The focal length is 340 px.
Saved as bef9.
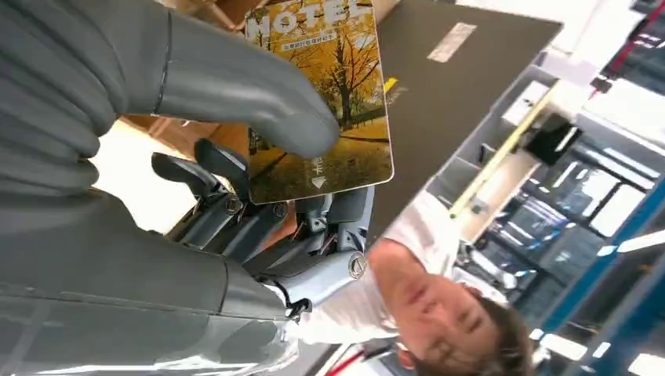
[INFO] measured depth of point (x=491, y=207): 2.73 metres
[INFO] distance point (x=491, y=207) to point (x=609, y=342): 1.82 metres
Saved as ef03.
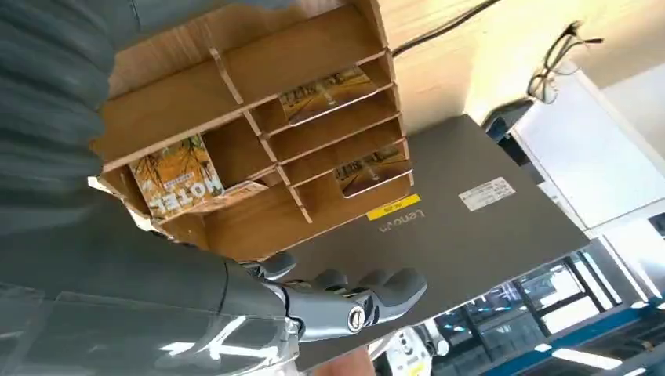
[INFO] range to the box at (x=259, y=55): 0.24 metres
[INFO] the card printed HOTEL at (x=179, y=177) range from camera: 0.24 metres
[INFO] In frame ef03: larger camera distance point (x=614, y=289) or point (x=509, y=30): point (x=614, y=289)
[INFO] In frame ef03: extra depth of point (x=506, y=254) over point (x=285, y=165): 0.12 metres
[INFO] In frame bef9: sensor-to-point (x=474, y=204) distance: 2.78 metres
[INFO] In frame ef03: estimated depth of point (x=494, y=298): 5.06 metres
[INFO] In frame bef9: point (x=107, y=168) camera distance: 0.36 metres
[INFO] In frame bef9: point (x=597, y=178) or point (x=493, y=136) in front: point (x=493, y=136)
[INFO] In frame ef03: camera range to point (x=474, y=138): 0.50 metres
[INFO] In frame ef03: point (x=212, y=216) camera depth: 0.33 metres
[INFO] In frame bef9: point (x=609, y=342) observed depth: 3.08 metres
